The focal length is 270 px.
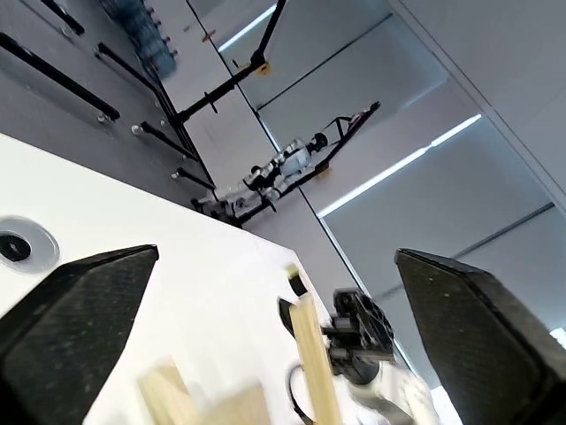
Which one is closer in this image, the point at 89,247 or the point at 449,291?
the point at 449,291

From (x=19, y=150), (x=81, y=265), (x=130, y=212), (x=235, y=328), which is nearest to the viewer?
(x=81, y=265)

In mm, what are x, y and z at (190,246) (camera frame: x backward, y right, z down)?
(-519, -178, 28)

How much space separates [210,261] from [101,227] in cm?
23.8

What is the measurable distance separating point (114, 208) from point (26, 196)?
0.113 m

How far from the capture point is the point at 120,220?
15.20 inches

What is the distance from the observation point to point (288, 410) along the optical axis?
1.678 feet

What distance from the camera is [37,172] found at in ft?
1.002

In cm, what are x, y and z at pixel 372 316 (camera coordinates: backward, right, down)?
(-32.8, 11.0, 10.3)

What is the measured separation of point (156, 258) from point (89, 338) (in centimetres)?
3.6

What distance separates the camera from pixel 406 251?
9.2cm

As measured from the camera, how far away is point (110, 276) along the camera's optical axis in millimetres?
72

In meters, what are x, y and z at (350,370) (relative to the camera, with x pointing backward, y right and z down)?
(-0.314, 0.079, 0.161)

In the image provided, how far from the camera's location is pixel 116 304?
75 millimetres

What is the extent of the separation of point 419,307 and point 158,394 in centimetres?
26.4

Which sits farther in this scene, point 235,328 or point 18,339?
point 235,328

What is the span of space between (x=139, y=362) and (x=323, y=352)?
0.632 feet

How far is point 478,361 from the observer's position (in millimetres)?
57

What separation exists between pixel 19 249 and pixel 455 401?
33.6 centimetres

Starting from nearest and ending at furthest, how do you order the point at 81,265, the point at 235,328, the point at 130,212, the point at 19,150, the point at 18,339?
the point at 18,339 < the point at 81,265 < the point at 19,150 < the point at 130,212 < the point at 235,328

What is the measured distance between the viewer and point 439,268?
7.3 centimetres

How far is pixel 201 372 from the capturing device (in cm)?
35.9

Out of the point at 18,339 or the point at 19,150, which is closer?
the point at 18,339
